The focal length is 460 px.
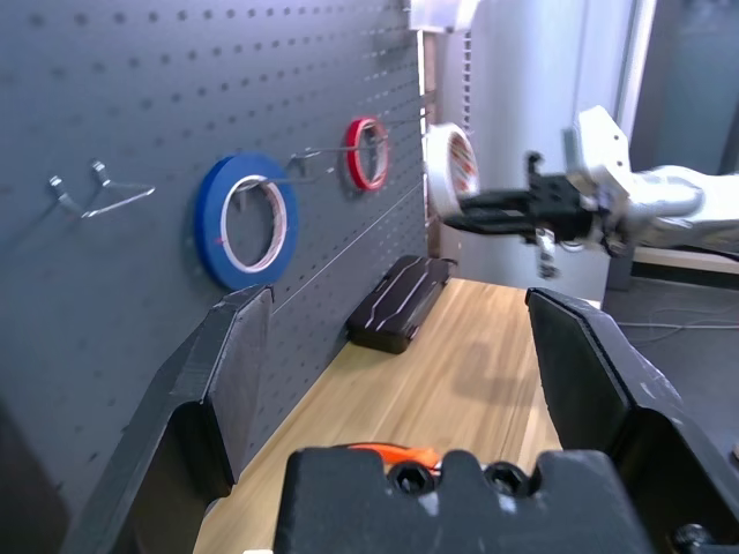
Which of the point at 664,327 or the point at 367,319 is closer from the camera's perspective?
the point at 367,319

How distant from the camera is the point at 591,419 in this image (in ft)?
0.291

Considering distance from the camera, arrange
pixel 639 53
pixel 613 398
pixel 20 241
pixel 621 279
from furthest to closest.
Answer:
pixel 621 279
pixel 639 53
pixel 20 241
pixel 613 398

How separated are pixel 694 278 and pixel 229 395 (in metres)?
1.892

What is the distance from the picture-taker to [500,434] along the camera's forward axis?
43.8 cm

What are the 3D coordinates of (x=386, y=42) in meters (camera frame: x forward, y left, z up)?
(0.574, -0.023, 0.300)

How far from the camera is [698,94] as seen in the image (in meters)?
1.277

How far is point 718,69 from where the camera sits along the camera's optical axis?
1.238 metres

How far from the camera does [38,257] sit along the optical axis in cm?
24.5

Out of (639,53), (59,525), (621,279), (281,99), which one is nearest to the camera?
(59,525)

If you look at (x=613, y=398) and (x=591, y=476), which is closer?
(x=591, y=476)

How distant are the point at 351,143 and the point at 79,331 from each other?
1.125 ft

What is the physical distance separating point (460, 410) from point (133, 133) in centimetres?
38.1

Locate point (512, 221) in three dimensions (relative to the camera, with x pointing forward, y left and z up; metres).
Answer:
(0.398, -0.126, 0.050)

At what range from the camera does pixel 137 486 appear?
0.065 metres

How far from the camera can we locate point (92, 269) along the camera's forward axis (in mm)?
272

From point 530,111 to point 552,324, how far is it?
97.8cm

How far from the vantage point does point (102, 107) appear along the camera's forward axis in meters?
0.264

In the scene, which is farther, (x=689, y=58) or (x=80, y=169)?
(x=689, y=58)

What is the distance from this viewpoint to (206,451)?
0.086 metres

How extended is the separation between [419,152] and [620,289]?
1.217m

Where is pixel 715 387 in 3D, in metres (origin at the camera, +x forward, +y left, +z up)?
(1.207, -0.934, -0.294)

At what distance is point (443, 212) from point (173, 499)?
13.66 inches
